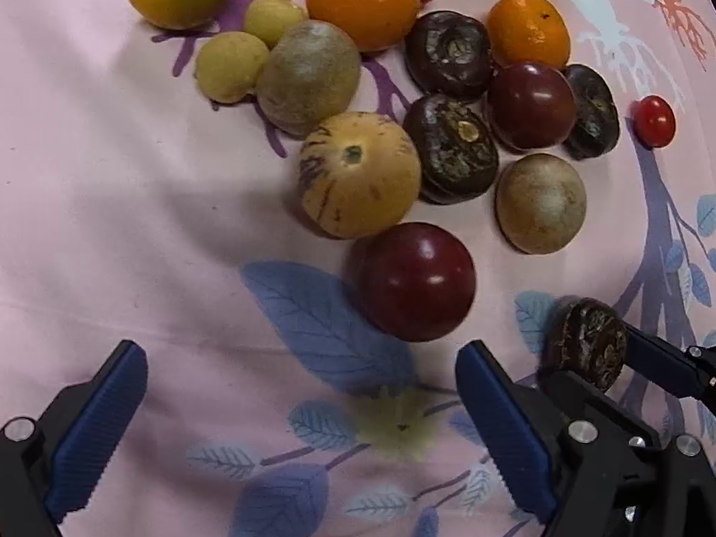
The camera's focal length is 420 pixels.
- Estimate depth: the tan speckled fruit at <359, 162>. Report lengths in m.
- 0.127 m
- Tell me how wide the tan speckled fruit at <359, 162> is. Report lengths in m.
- 0.039 m
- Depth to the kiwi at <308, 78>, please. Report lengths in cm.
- 13.1 cm
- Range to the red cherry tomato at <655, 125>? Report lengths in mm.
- 172 mm
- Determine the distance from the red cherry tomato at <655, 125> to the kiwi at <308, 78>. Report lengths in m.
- 0.206 m
